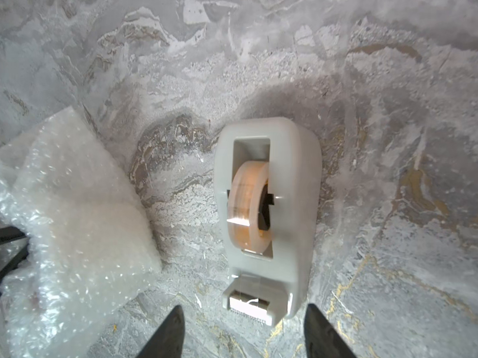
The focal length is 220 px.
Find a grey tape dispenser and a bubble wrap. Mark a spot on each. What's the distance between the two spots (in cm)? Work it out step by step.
Grey tape dispenser: pixel (298, 203), depth ≈ 11.8 cm
Bubble wrap: pixel (81, 220), depth ≈ 16.9 cm
Gap across the image ≈ 15.6 cm
Depth gap = 16.9 − 11.8 = 5.1 cm
Straight-line distance = √(gap across the image² + depth gap²) = √(15.6² + 5.1²) = 16.4 cm
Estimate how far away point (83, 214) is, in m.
0.172
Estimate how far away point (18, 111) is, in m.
0.397
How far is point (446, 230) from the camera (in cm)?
12.2
